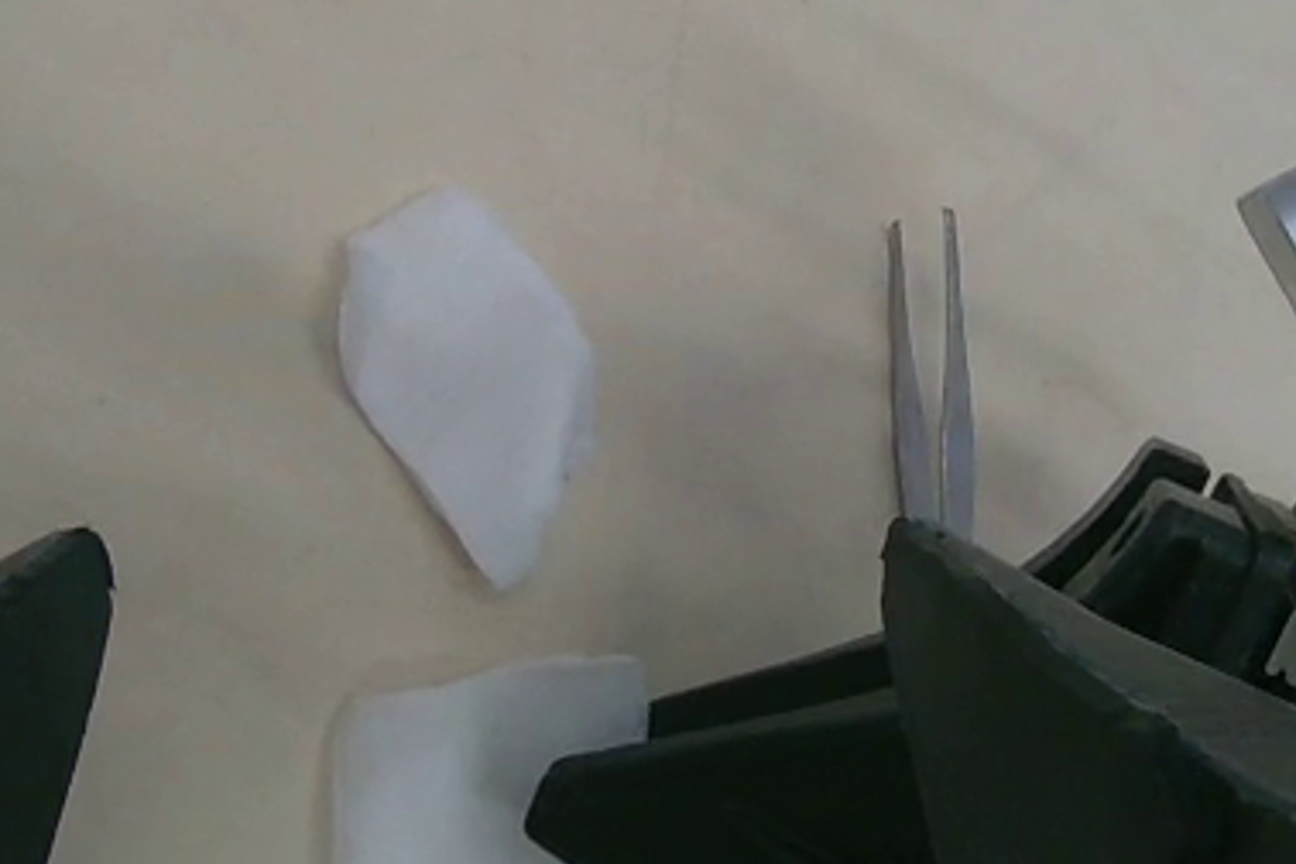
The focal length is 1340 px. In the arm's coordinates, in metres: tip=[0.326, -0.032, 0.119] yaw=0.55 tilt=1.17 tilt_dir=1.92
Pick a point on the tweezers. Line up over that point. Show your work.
Tweezers: pixel (934, 464)
Spot straight below the gripper: (271, 615)
Error right in the image ~ 0.153 m
Error up in the image ~ 0.040 m
Image right, in the arm's axes = (cos(yaw), sin(yaw)) = (cos(0.55), sin(0.55)) = (0.853, 0.523)
Image up, in the arm's axes = (-sin(yaw), cos(yaw)) = (-0.523, 0.853)
Move = error right * image right + error up * image up = 0.153 * (0.853, 0.523) + 0.040 * (-0.523, 0.853) = (0.110, 0.114) m
Goal = tip + move = (0.326, -0.032) + (0.110, 0.114) = (0.436, 0.082) m
Distance to move = sqrt(0.110**2 + 0.114**2) = 0.158 m
Lined up before the move (within 0.02 m)? 0.158 >= 0.02, so no
